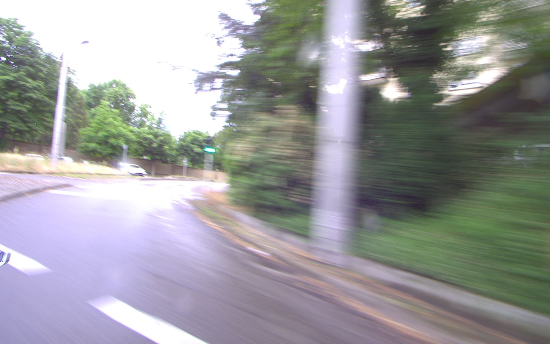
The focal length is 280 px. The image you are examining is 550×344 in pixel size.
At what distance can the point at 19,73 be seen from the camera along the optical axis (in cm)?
2803

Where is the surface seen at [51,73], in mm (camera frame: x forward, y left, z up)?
(32677, 25999, 11848)

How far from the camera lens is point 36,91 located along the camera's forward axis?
96.2 ft

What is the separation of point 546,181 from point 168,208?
31.3 ft

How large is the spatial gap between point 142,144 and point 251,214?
38.7 meters

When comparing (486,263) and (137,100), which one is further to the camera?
(137,100)

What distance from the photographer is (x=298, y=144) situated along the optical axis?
21.3 feet

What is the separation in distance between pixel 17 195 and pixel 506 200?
11.4 metres

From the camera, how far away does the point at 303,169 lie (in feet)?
19.6

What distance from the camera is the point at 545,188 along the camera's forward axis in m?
3.89

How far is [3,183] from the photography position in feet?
30.1

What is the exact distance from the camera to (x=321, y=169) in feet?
20.3

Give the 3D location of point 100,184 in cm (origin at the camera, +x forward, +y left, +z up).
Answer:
(1438, 893, -22)

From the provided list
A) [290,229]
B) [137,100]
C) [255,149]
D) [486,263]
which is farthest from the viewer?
[137,100]

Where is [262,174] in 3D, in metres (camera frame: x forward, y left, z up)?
(6.34, 0.30, 0.11)

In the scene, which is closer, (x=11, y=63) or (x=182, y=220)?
(x=182, y=220)

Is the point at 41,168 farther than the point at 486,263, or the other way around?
the point at 41,168

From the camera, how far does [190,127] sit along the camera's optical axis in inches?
1851

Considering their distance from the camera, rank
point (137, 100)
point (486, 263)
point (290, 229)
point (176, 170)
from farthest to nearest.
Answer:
1. point (137, 100)
2. point (176, 170)
3. point (290, 229)
4. point (486, 263)

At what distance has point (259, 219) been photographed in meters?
7.11

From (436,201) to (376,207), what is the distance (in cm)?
102

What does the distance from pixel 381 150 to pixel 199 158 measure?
43.4 m

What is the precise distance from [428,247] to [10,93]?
38328mm
